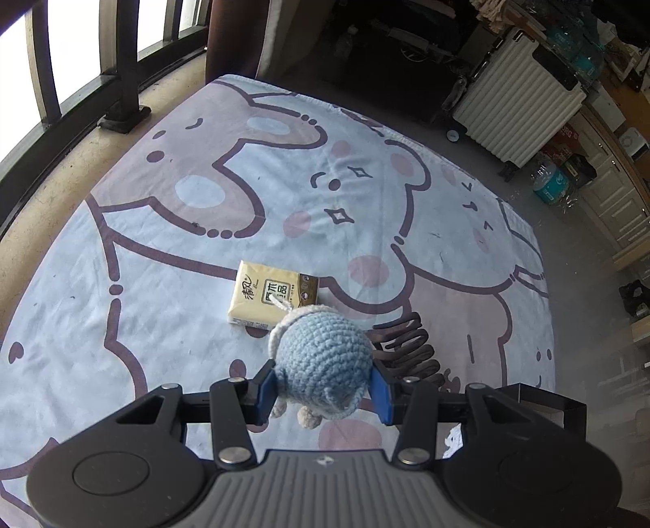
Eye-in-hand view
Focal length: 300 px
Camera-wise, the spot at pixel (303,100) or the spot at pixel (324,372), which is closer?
the spot at pixel (324,372)

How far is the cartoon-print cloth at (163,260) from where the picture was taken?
26.7 centimeters

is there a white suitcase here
yes

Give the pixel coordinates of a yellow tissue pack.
(267,291)

